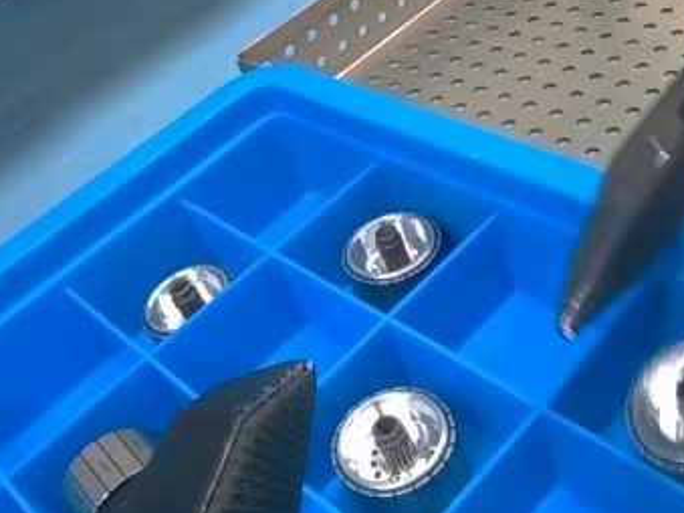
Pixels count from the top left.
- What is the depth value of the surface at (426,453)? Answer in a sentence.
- The distance from the camera to the surface at (426,453) is 206 millimetres.
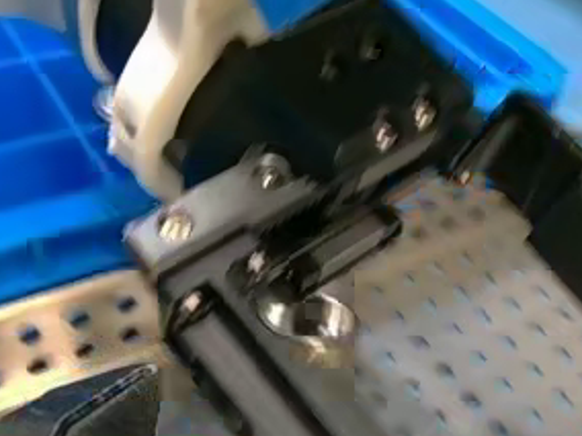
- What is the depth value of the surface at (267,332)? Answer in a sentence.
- The distance from the camera to the surface at (267,332) is 141 millimetres.
